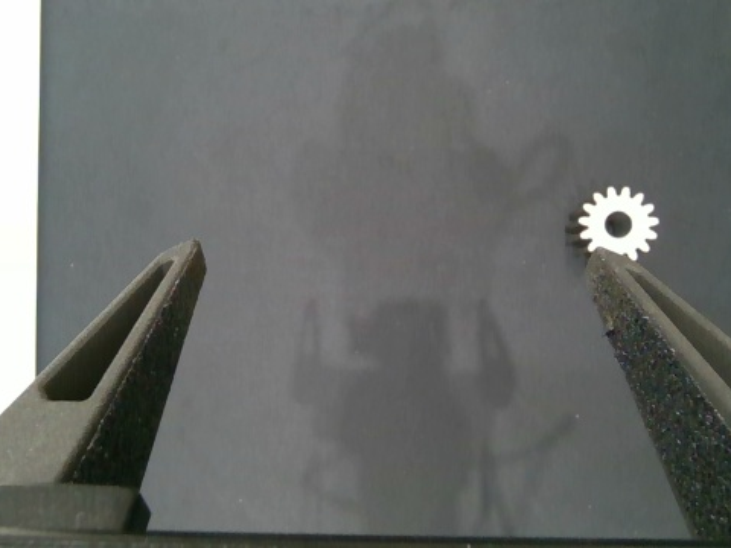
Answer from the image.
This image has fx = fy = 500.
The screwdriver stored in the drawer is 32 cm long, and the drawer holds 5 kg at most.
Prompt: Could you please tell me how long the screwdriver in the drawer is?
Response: 32 cm long

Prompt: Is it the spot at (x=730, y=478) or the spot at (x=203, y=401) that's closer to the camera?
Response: spot at (x=730, y=478)

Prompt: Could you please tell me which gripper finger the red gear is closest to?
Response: The gear is actually white, and it is closest to the right gripper finger.

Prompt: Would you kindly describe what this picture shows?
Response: A small white gear lies on a dark grey surface near the tip of the right finger of an open gripper, with a faint dark reflection or shadow visible between the fingers.

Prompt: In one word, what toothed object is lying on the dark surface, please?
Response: Gear

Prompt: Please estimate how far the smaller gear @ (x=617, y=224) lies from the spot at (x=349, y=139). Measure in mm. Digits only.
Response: 168

